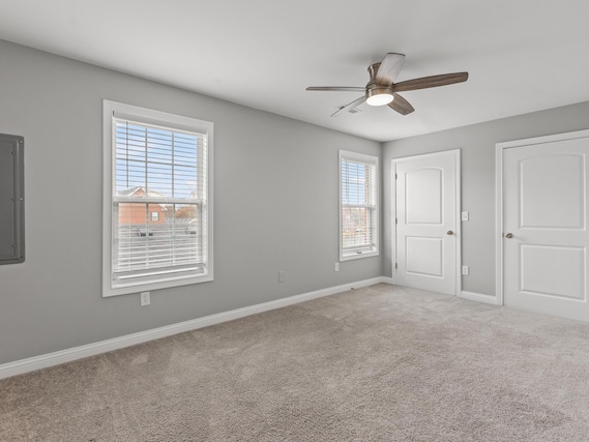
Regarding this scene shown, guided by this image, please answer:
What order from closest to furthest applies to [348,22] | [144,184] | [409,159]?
[348,22]
[144,184]
[409,159]

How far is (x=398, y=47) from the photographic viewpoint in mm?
2408

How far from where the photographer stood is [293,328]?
10.7 feet

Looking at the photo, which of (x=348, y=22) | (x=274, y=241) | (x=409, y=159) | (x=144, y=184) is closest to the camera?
(x=348, y=22)

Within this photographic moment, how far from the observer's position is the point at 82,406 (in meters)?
1.89

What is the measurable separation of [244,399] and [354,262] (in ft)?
10.9

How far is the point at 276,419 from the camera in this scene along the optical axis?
1816mm

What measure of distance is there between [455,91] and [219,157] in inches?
99.6

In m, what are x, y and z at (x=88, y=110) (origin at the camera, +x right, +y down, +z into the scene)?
(-1.72, -0.92, 2.56)

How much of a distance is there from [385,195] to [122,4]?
4528 mm

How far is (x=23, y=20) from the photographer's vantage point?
198 cm

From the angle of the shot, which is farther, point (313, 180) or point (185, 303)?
point (313, 180)

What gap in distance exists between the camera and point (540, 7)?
6.54 ft

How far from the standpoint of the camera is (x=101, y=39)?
223cm

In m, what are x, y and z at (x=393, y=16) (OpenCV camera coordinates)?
(0.63, -1.30, 2.04)

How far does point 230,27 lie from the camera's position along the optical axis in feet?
6.99

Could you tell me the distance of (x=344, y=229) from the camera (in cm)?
495

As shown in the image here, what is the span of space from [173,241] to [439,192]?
3.81 meters

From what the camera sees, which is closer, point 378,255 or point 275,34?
point 275,34

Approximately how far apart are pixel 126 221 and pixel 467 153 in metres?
4.37

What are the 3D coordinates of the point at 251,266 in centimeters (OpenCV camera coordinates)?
(-52, 53, 370)

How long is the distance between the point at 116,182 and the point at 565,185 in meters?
4.77
